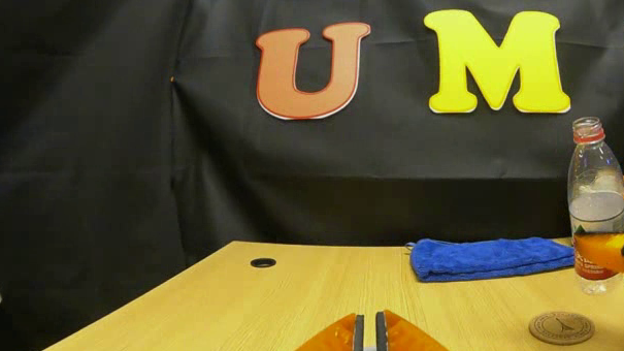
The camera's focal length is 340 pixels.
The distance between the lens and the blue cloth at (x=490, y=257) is 20 inches.
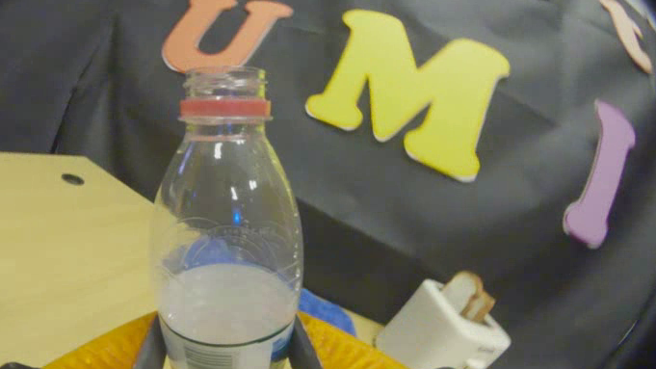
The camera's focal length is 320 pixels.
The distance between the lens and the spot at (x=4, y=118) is 21 inches.
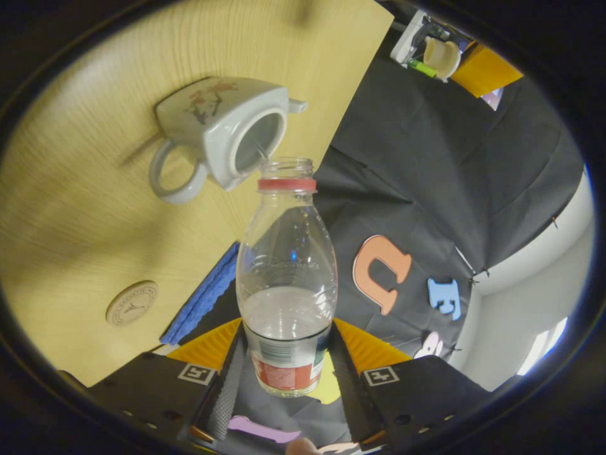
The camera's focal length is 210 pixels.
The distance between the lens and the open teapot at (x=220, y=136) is 3 inches.
